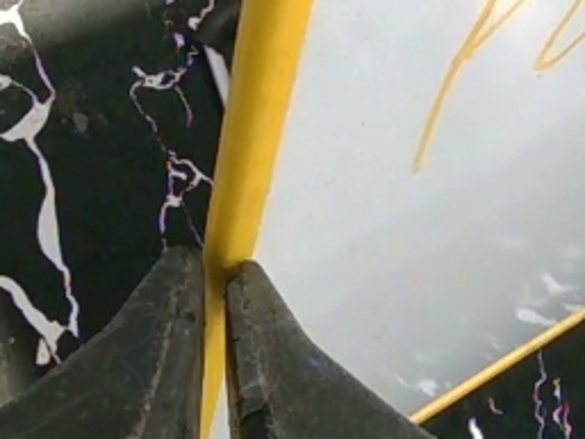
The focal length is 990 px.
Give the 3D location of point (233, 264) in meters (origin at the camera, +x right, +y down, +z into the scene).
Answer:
(-0.008, 0.006, 0.136)

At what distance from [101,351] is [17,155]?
0.198 m

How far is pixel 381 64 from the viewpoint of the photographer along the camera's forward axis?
124 mm

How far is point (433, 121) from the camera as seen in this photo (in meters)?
0.147

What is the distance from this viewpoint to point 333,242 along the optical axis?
0.159 meters

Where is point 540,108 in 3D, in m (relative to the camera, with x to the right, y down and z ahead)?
(0.042, -0.019, 0.169)

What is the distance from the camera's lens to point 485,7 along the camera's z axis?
0.130m

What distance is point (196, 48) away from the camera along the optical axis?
314 mm

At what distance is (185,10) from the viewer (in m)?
0.311

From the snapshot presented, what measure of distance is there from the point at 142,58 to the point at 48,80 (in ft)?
0.103

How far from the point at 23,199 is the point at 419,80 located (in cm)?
18.2

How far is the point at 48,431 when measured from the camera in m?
0.081

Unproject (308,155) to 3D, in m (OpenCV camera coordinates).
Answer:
(0.002, -0.009, 0.131)

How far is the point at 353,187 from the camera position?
0.487 ft

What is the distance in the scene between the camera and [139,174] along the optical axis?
307 millimetres

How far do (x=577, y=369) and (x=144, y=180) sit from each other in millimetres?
202
